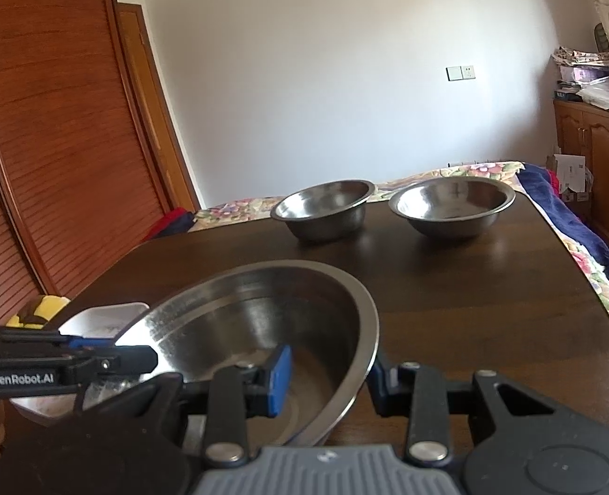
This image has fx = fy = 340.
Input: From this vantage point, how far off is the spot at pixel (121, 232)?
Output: roughly 116.4 cm
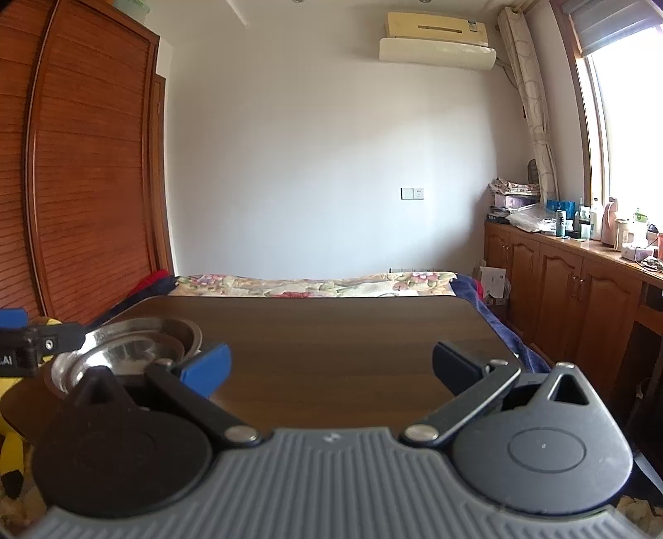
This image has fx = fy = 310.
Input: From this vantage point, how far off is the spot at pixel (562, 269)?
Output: roughly 117.3 cm
